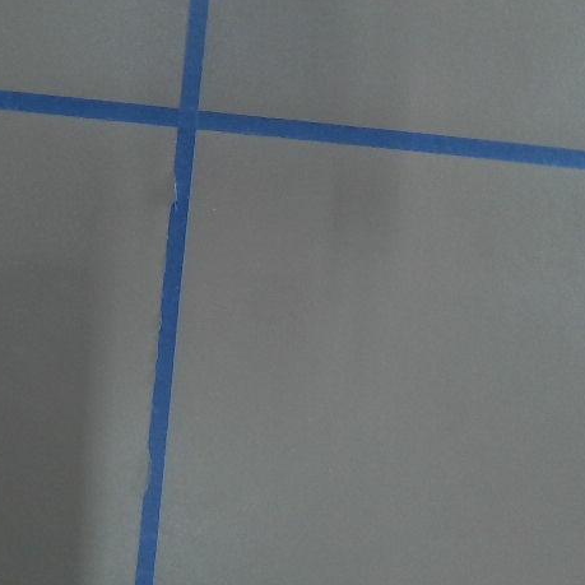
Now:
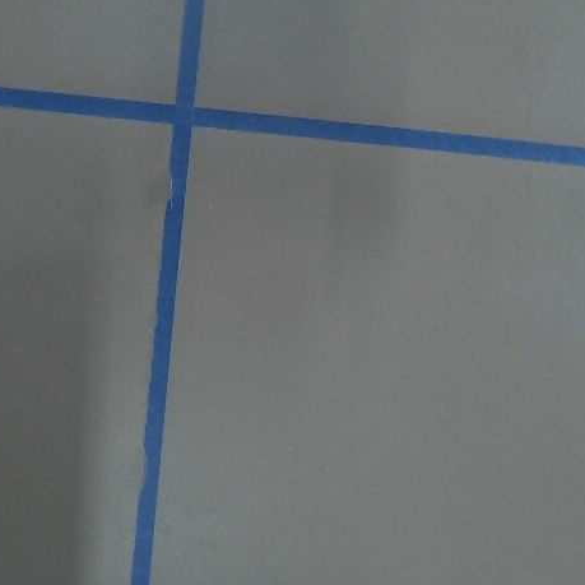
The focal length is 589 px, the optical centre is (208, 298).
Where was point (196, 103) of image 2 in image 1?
[200, 107]
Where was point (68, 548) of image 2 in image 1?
[72, 550]
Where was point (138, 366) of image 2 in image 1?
[142, 368]
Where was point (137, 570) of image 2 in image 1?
[141, 571]
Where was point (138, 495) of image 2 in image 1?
[142, 496]
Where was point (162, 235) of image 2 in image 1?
[166, 237]
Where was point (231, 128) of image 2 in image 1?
[235, 131]
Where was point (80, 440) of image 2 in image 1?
[85, 441]
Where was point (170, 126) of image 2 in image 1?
[174, 130]
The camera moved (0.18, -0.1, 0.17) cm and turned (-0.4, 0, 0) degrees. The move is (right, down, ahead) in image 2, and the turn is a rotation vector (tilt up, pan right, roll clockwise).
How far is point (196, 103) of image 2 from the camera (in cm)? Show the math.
Same point in image 1: (200, 107)
Lens distortion: small
Corrected for the turn = (200, 107) rotated by (0.4, 0, 0) degrees = (200, 102)
Disparity in x = 200 - 196 = 4 px, too small to triangulate
Depth ≈ 31.2 cm
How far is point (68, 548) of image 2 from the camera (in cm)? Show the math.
Same point in image 1: (72, 550)
Lens distortion: small
Corrected for the turn = (72, 550) rotated by (0.4, 0, 0) degrees = (72, 545)
Disparity in x = 72 - 68 = 4 px, too small to triangulate
Depth ≈ 32.0 cm
